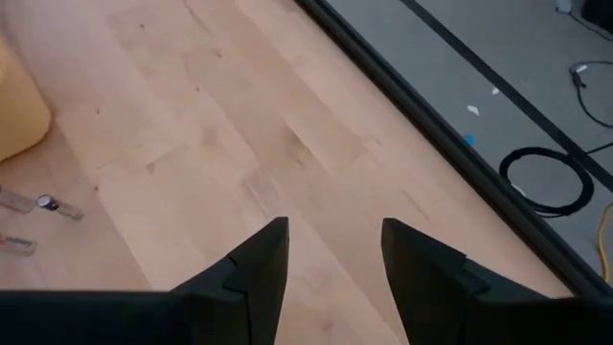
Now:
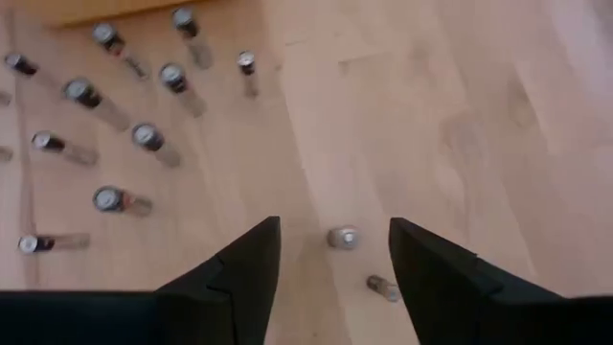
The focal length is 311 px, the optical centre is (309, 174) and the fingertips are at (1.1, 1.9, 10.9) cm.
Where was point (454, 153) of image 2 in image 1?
[257, 201]
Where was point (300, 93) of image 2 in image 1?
[118, 202]
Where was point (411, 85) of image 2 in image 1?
[209, 163]
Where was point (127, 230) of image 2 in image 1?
out of view
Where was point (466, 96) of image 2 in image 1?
[255, 155]
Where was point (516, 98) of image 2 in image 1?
[292, 143]
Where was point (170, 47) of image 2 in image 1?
out of view
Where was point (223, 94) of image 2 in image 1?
[49, 228]
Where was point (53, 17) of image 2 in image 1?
out of view
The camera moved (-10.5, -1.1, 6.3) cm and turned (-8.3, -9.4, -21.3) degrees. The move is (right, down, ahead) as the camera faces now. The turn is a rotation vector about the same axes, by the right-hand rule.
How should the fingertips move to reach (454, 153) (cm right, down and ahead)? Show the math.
Same point in image 1: (257, 201)
Lens distortion: small
With the camera's turn undone = (257, 201) rotated by (8.3, 9.4, 21.3) degrees = (310, 146)
Shift in x = 310 - 454 = -144 px
Pixels from centre = 310 - 309 = 1 px
Depth = (focal length × move right - pixels from centre × move ahead) / shift = (311 × (-10.5) - 1 × 6.3) / (-144) = (-3265.5 - 6.3) / (-144) = -3271.8 / (-144) = 22.7 cm
Right of the camera = (x - centre x) × depth / focal length = (454 - 309) × 22.7 / 311 = 10.6 cm
Down from the camera = (y - centre y) × depth / focal length = (153 - 174) × 22.7 / 311 = -1.5 cm
From the fingertips = (right, down, depth) - fingertips = (10.6, -1.5, 22.7) - (1.1, 1.9, 10.9) = (9.5, -3.4, 11.8) cm
Between the fingers? no
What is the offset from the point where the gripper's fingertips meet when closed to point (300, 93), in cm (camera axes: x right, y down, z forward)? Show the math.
Same point in image 1: (118, 202)
Lens distortion: small
With the camera's turn undone = (118, 202) rotated by (8.3, 9.4, 21.3) degrees = (190, 100)
Shift in x = 190 - 300 = -110 px
Pixels from centre = 190 - 309 = -119 px
Depth = (focal length × move right - pixels from centre × move ahead) / shift = (311 × (-10.5) - (-119) × 6.3) / (-110) = (-3265.5 - (-749.7)) / (-110) = -2515.8 / (-110) = 22.9 cm
Right of the camera = (x - centre x) × depth / focal length = (300 - 309) × 22.9 / 311 = -0.7 cm
Down from the camera = (y - centre y) × depth / focal length = (93 - 174) × 22.9 / 311 = -6.0 cm
From the fingertips = (right, down, depth) - fingertips = (-0.7, -6.0, 22.9) - (1.1, 1.9, 10.9) = (-1.8, -7.9, 12.0) cm
Between the fingers? no
